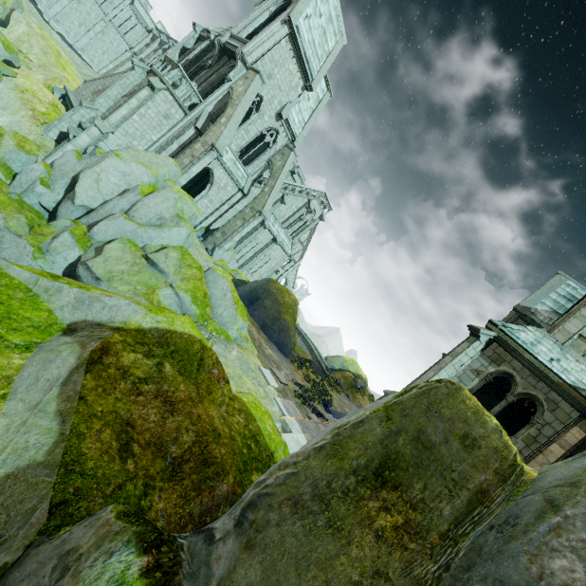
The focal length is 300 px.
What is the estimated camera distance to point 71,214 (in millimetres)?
16936

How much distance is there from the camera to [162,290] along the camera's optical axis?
13.5m

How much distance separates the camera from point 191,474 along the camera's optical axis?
3012mm

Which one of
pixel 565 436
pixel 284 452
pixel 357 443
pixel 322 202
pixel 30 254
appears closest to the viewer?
pixel 357 443

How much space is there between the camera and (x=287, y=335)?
2277cm

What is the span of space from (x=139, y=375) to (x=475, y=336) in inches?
479

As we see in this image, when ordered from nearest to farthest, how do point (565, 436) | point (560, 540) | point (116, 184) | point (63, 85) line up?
point (560, 540) < point (565, 436) < point (116, 184) < point (63, 85)

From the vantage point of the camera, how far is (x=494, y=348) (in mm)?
11624

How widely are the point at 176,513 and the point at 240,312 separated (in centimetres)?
1219

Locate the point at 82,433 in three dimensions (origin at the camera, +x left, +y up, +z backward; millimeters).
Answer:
(1724, -1149, -2497)

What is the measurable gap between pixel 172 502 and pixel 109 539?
140 cm

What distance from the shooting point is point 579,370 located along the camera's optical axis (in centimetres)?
1082

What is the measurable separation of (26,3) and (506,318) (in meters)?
59.9

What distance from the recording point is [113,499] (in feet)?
7.71

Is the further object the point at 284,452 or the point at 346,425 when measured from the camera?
the point at 284,452

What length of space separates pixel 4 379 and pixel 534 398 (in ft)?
45.8

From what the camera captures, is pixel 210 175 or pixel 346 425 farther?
pixel 210 175

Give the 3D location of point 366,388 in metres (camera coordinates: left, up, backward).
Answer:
(-10.06, -13.04, -41.59)

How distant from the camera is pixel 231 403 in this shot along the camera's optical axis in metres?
4.39

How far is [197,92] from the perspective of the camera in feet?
71.1

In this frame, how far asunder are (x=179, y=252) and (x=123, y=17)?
163 ft

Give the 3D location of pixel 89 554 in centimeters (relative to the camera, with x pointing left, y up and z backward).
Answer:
(98, -126, -147)
